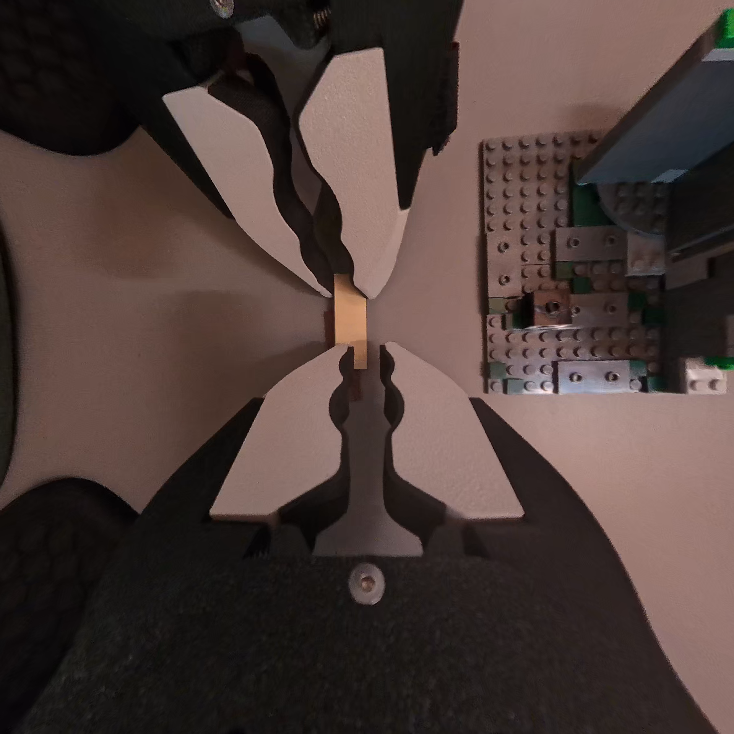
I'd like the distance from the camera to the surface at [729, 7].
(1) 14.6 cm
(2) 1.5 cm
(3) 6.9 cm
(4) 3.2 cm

(1)

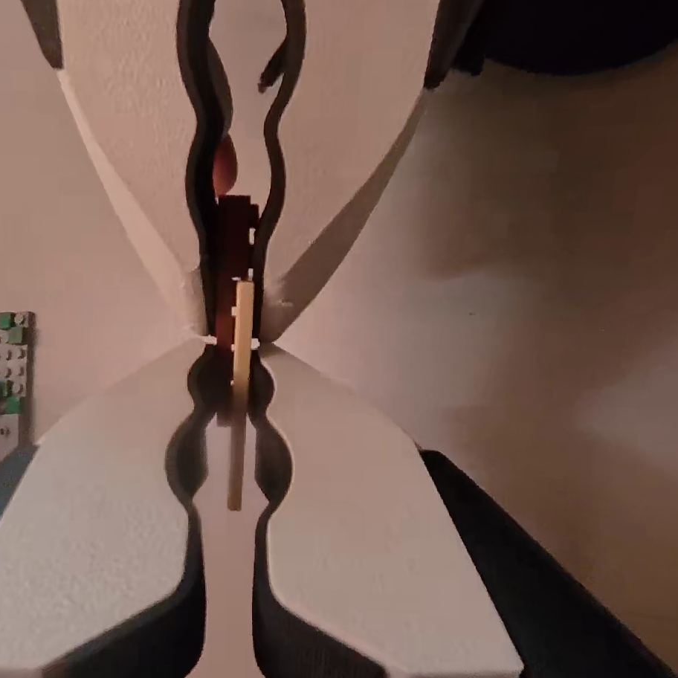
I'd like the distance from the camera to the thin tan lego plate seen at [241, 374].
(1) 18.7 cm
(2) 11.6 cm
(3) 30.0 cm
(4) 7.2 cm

(2)

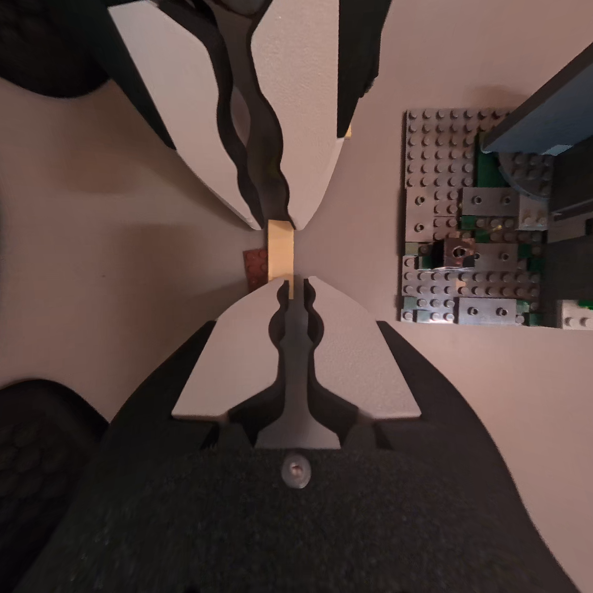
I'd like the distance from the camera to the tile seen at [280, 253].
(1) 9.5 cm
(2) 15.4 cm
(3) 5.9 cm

(2)

